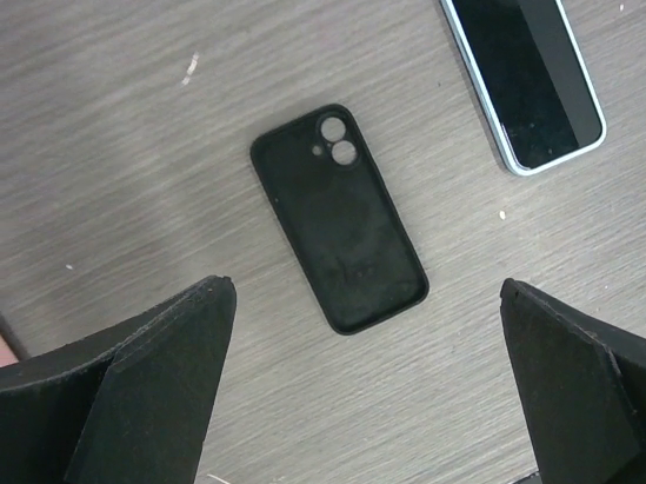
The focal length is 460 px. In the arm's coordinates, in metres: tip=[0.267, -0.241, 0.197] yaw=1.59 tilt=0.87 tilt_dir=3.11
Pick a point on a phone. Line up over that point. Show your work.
Phone: at (500, 0)
Going straight down, the gripper lands at: (353, 256)
Error right in the picture: about 0.099 m
Error up in the picture: about 0.175 m
Picture right, in the arm's axes = (cos(yaw), sin(yaw)) = (cos(1.59), sin(1.59)) = (-0.019, 1.000)
Picture up, in the arm's axes = (-sin(yaw), cos(yaw)) = (-1.000, -0.019)
Move = error right * picture right + error up * picture up = 0.099 * (-0.019, 1.000) + 0.175 * (-1.000, -0.019) = (-0.177, 0.096) m
Target = tip + move = (0.267, -0.241) + (-0.177, 0.096) = (0.090, -0.145) m
Length of the move = sqrt((-0.177)^2 + 0.096^2) = 0.201 m
Lined up to begin with (within 0.02 m)? 0.201 >= 0.02, so no
